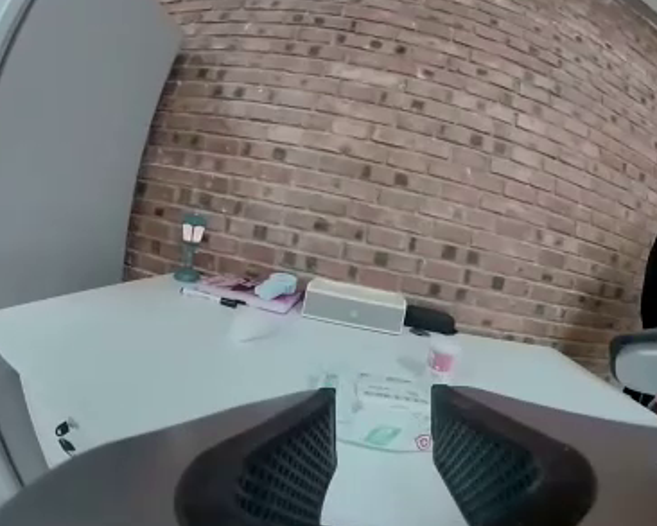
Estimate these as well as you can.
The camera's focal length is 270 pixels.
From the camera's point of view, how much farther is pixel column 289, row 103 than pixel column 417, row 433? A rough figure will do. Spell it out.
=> Forty-nine centimetres.
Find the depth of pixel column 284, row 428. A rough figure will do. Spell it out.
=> Seven centimetres.
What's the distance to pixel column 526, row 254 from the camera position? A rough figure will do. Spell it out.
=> Sixty-nine centimetres.
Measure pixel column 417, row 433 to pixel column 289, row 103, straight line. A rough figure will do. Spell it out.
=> Eighty-five centimetres.
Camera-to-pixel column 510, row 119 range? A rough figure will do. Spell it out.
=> Sixty-six centimetres.
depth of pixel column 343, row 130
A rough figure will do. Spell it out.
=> Seventy-four centimetres.
